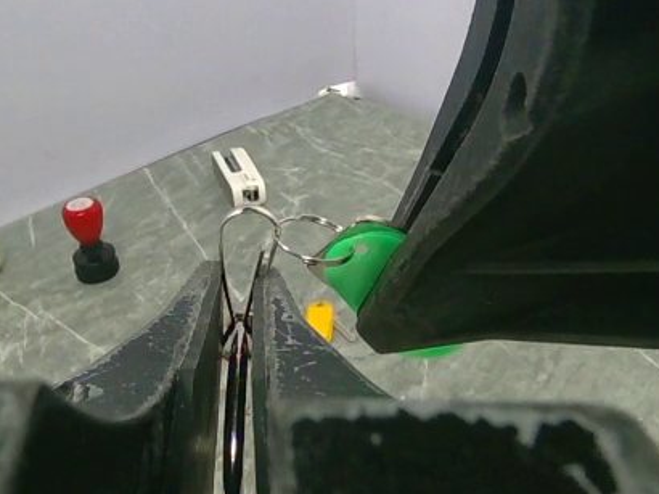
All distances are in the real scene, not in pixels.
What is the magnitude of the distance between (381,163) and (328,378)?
26.46 inches

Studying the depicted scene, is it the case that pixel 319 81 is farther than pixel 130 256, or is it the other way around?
pixel 319 81

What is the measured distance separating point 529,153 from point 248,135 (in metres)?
0.75

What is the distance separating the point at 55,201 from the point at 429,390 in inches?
19.52

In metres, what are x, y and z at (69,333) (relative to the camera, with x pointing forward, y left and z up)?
(0.512, 0.216, -0.073)

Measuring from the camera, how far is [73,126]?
695 mm

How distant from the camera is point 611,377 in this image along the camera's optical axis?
1.528ft

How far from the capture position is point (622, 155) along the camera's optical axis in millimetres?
92

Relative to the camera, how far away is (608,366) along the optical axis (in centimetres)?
47.4

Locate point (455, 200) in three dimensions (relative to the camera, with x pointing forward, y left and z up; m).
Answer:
(0.105, -0.020, 0.008)

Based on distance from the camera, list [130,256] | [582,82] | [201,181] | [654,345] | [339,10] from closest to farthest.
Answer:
1. [582,82]
2. [654,345]
3. [130,256]
4. [201,181]
5. [339,10]

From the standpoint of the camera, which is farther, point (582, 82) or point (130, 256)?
point (130, 256)

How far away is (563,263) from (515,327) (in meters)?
0.02

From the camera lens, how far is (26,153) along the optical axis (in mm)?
668

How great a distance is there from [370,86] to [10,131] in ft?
1.75

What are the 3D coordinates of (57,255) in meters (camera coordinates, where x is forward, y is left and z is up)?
(0.605, 0.271, -0.008)

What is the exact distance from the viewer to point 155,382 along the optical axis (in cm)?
8.0

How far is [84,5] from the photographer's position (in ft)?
2.10

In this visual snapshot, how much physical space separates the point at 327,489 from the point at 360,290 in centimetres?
11.1

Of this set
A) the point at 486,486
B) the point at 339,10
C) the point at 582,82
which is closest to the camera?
the point at 486,486

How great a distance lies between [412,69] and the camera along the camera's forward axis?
891 mm

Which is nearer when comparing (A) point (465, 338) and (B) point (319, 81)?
(A) point (465, 338)

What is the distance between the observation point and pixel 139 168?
78.0 centimetres
